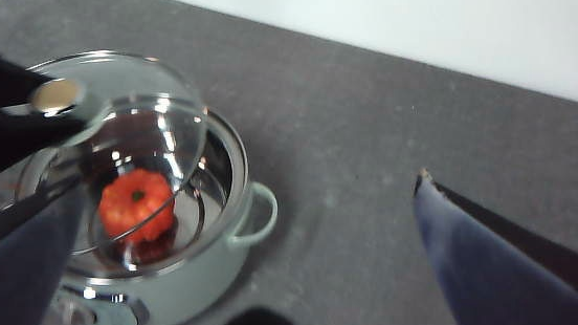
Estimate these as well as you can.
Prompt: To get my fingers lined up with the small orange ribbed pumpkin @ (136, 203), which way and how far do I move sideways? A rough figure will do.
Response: 119mm left

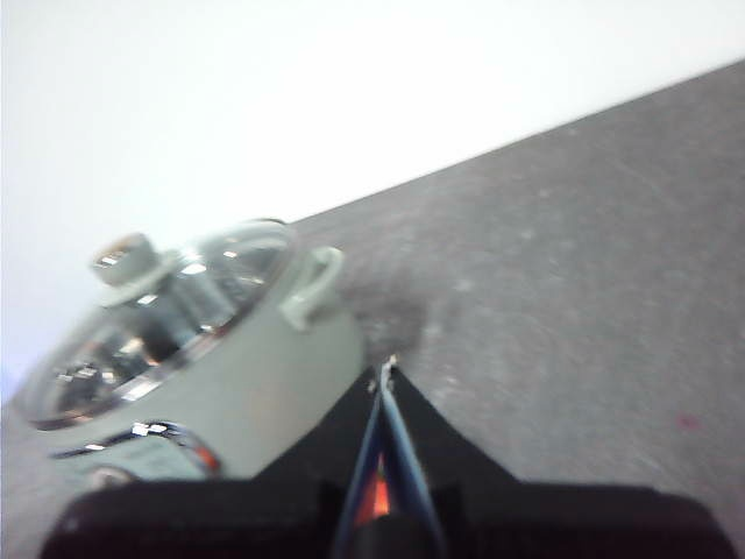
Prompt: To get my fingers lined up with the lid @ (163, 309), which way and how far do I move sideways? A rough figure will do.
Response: 176mm left

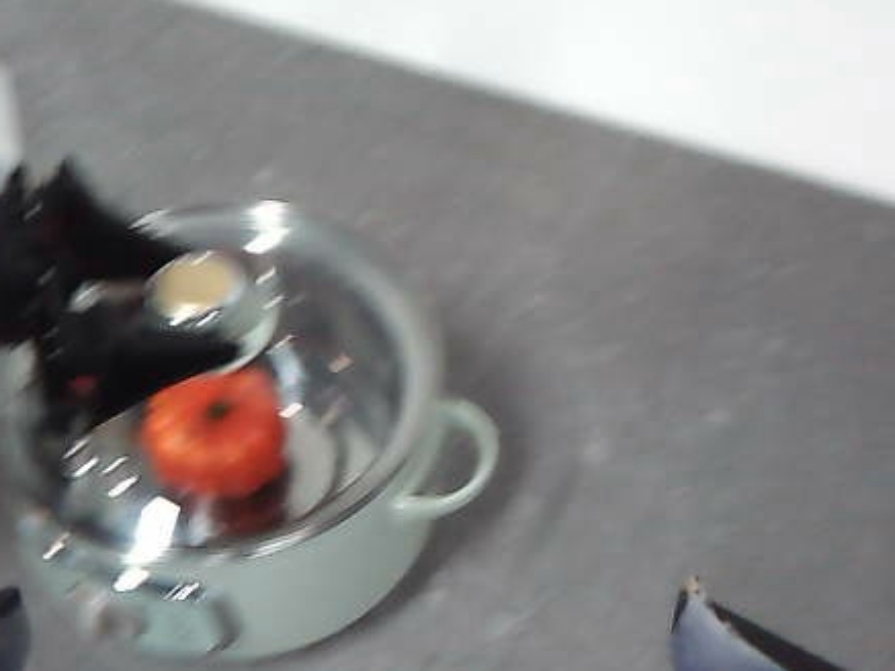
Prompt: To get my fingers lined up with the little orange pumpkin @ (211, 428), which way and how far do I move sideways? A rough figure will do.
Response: 76mm left

